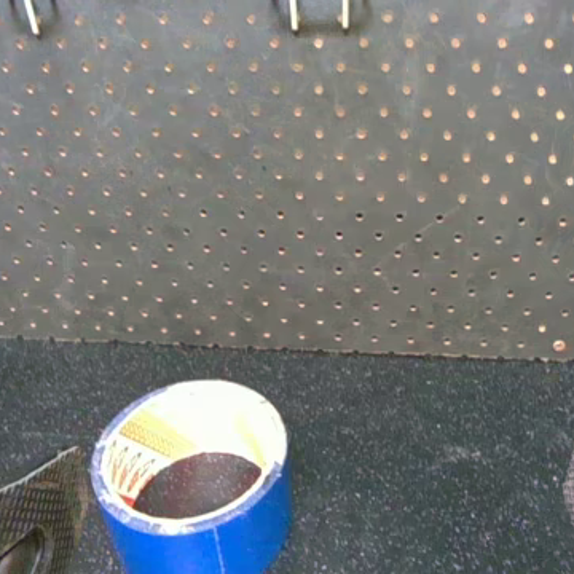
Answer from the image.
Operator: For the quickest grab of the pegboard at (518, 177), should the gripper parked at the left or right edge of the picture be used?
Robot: right
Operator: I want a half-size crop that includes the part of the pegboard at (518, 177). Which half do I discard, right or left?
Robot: left
